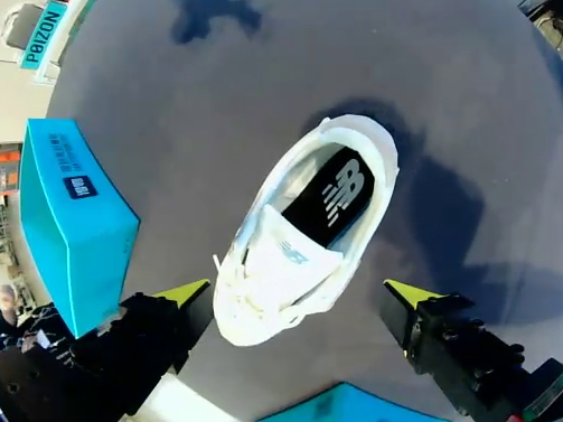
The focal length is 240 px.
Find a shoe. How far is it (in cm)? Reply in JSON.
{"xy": [308, 227], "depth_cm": 21.9}
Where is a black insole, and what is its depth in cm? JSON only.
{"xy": [338, 194], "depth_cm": 20.9}
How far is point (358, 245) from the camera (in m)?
0.164
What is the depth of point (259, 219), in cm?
16.4
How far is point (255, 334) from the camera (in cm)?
17.9
